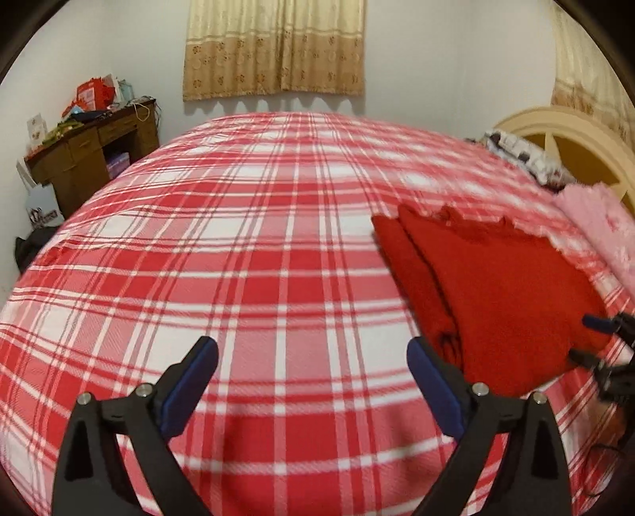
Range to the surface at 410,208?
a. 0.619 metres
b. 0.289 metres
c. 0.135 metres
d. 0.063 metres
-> b.
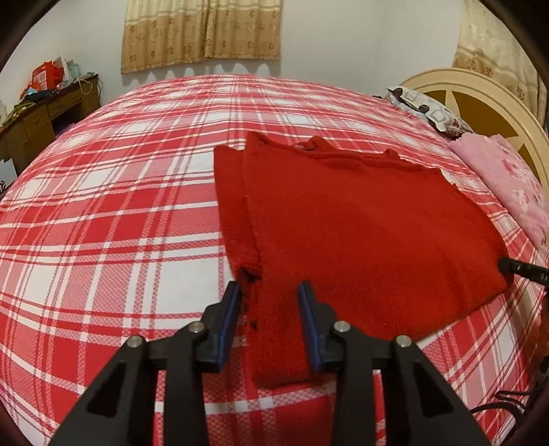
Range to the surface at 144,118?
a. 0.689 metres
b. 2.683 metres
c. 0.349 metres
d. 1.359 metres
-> c.
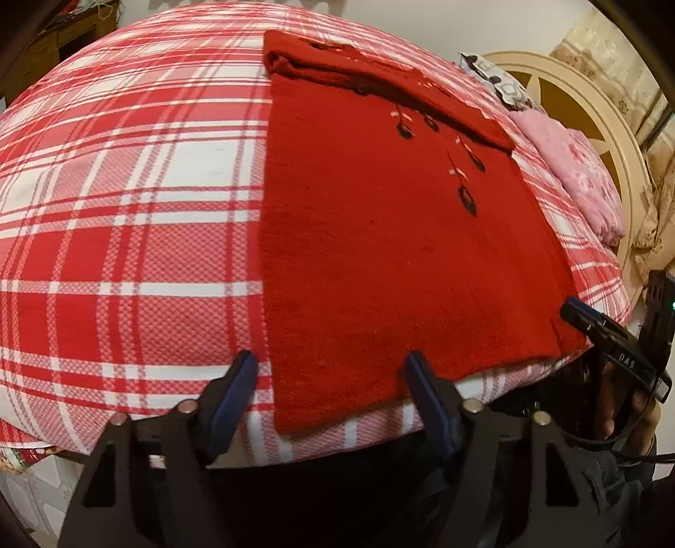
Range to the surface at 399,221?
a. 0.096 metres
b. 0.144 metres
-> b.
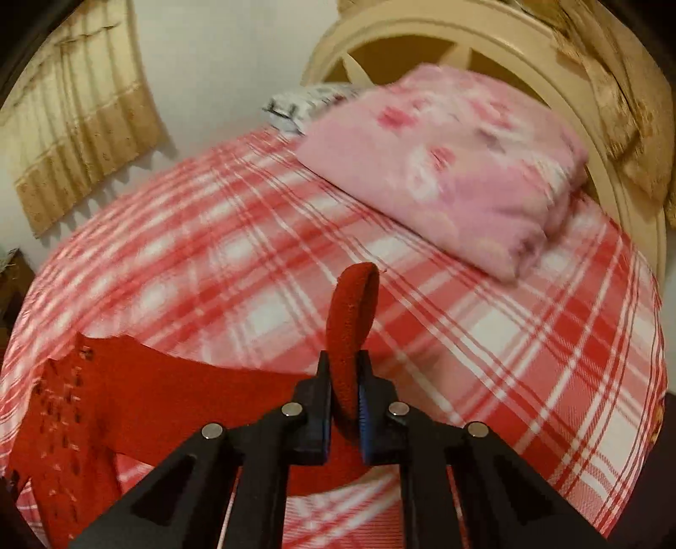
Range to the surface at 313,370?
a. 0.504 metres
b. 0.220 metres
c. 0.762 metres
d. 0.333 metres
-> b.
